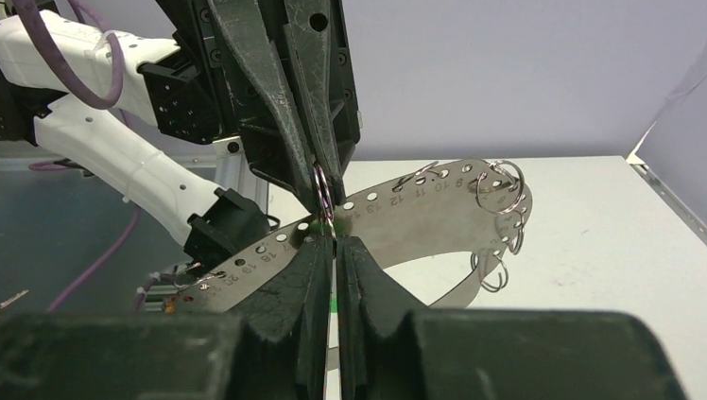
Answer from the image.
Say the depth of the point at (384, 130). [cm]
About 74.5cm.
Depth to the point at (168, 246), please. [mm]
About 578mm.
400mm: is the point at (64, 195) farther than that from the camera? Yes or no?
Yes.
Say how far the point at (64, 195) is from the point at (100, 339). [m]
About 0.742m.
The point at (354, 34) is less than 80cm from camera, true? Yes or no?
Yes.
